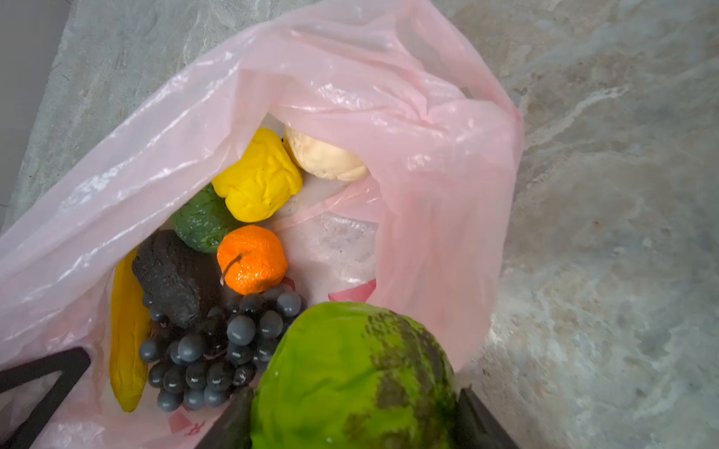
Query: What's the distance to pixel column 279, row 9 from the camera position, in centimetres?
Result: Around 32.2cm.
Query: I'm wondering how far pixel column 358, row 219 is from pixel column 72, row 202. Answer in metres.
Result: Around 0.177m.
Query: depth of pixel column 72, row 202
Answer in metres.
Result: Around 0.137m.
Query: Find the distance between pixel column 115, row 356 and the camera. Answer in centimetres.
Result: Around 24.5cm.
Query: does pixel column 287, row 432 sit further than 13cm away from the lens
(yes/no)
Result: No.
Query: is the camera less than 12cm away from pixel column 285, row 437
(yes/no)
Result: Yes.
